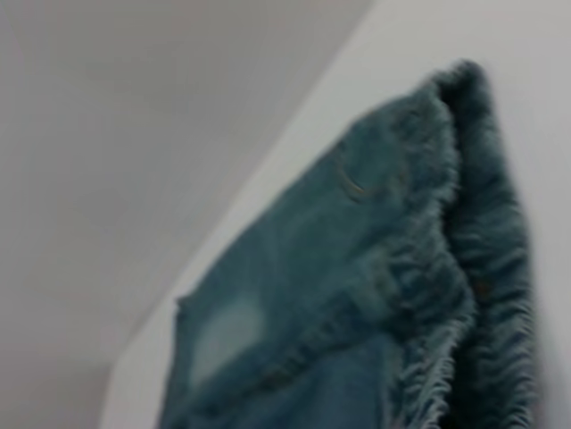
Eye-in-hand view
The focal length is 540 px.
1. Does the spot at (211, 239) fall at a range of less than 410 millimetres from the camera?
Nope.
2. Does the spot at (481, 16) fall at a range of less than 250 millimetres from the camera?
Nope.
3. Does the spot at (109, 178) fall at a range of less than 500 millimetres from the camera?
Nope.
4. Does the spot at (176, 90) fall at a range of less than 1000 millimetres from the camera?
Yep.
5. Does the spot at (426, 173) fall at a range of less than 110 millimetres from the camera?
Nope.
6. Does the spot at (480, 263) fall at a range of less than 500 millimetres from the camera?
Yep.
